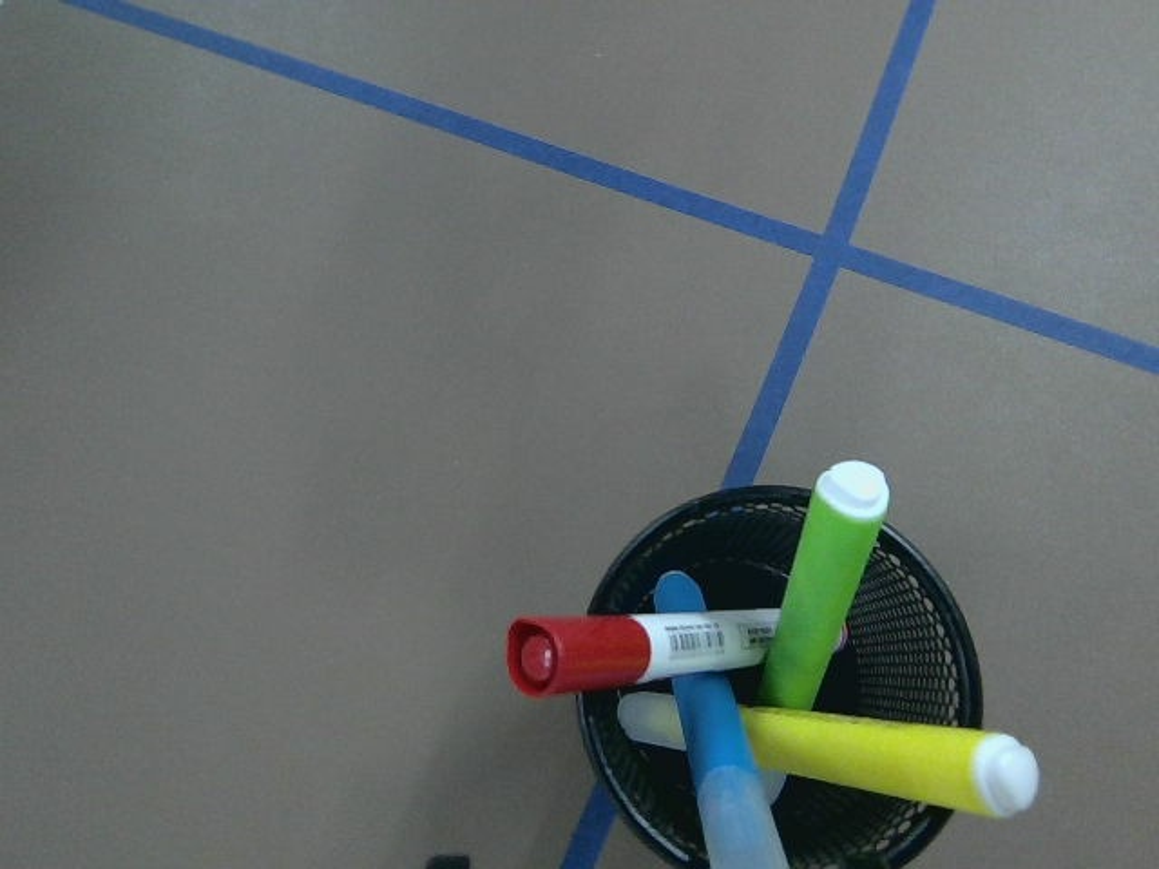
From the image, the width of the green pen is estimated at 1.4 cm.
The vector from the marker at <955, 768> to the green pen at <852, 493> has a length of 5.7 cm.
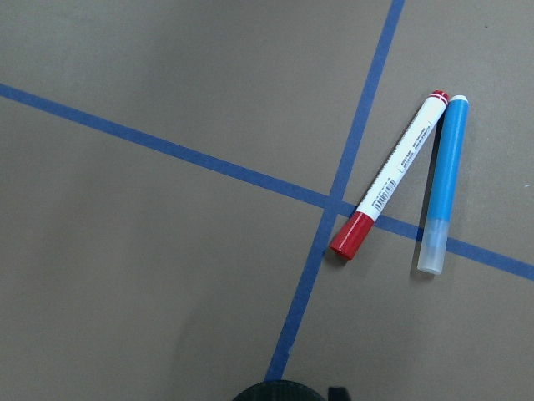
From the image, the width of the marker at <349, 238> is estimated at 1.5 cm.
